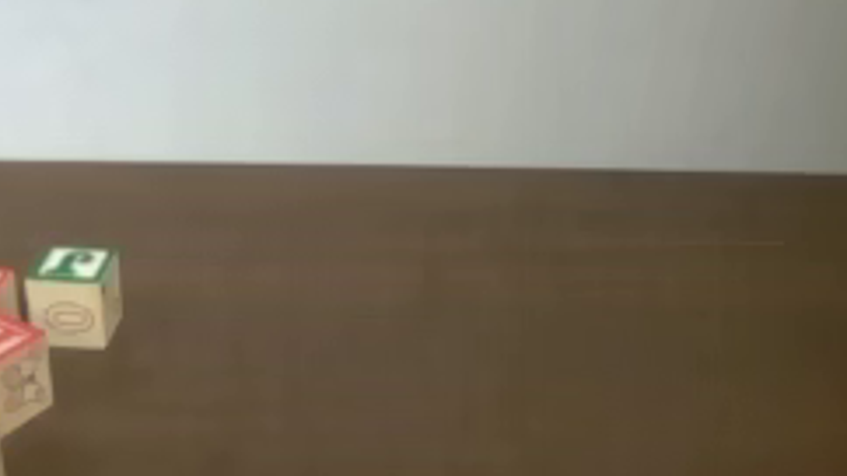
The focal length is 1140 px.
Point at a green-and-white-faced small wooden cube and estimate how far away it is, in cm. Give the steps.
Location: (71, 288)
Endpoints: (73, 246), (73, 344)
Size in the image = 344 - 246 = 98 px
Physical size ≈ 4.0 cm
Depth = focal length × physical size / size in the image = 1140 × 4.0 / 98 = 46.5 cm
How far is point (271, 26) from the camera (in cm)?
59.9
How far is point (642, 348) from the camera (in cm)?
47.8
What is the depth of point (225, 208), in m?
0.585
